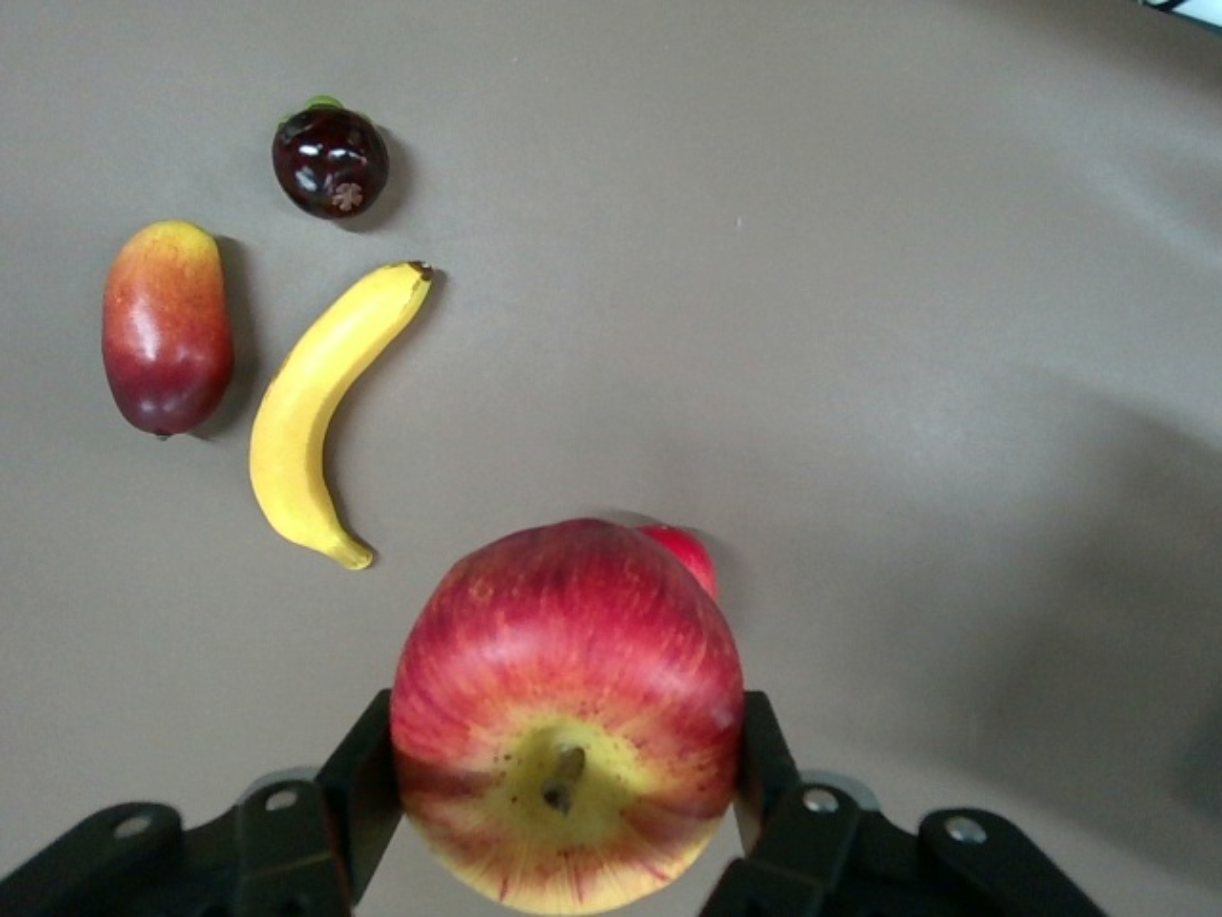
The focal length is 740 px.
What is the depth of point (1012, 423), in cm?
45.7
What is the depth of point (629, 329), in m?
0.452
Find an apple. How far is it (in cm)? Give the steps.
Location: (566, 696)
Edge pixels: (392, 717), (741, 717)
Size in pixels = 741 - 392 = 349 px
True size: about 6.5 cm
Depth = focal length * true size / size in pixels = 740 * 6.5 / 349 = 13.8 cm
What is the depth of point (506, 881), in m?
0.134
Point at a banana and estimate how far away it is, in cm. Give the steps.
Location: (302, 396)
Edge pixels: (302, 544), (357, 281)
Size in pixels = sqrt((357 - 302)^2 + (544 - 281)^2) = 269 px
True size: about 16.1 cm
Depth = focal length * true size / size in pixels = 740 * 16.1 / 269 = 44.3 cm
